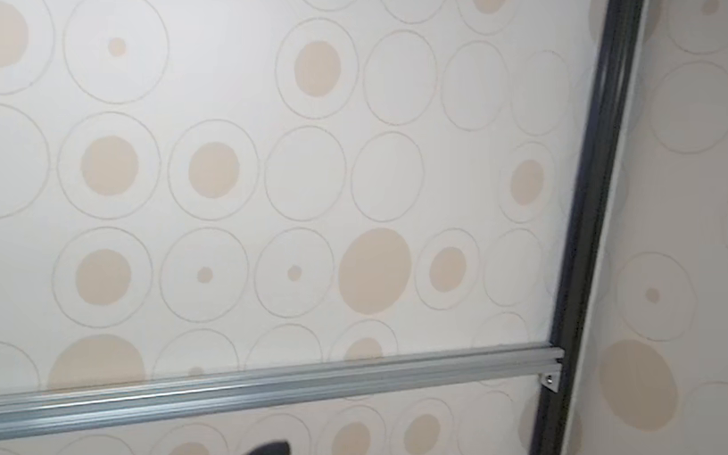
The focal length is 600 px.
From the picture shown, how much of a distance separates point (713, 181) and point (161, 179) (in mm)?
641

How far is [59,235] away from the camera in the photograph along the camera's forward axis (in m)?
0.558

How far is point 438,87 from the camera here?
0.763 m

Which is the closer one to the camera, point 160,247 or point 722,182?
point 160,247

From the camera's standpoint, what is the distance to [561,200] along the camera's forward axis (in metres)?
0.917

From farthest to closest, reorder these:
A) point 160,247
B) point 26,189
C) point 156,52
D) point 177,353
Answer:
point 177,353
point 160,247
point 156,52
point 26,189

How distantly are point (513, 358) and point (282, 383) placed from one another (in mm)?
348

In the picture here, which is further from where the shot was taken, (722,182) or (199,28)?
(722,182)

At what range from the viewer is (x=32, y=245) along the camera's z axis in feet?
1.795

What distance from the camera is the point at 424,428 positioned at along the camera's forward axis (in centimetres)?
88.7

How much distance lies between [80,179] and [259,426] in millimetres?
364

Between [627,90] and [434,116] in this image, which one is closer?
[434,116]

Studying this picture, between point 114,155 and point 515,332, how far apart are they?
2.019 ft

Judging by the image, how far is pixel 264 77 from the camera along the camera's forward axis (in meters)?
0.636

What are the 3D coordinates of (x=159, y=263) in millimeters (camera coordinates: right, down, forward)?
(-224, 37, 623)

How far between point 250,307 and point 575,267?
481 millimetres

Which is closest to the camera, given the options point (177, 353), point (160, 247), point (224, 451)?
point (160, 247)

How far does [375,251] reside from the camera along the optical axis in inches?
30.35

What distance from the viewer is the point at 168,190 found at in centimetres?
60.9

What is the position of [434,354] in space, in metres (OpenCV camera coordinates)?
(0.082, 0.156, 0.856)

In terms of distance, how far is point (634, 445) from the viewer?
35.33 inches

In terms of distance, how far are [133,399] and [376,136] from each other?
39.4 centimetres

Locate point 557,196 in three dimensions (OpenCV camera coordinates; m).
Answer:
(0.254, -0.044, 0.911)
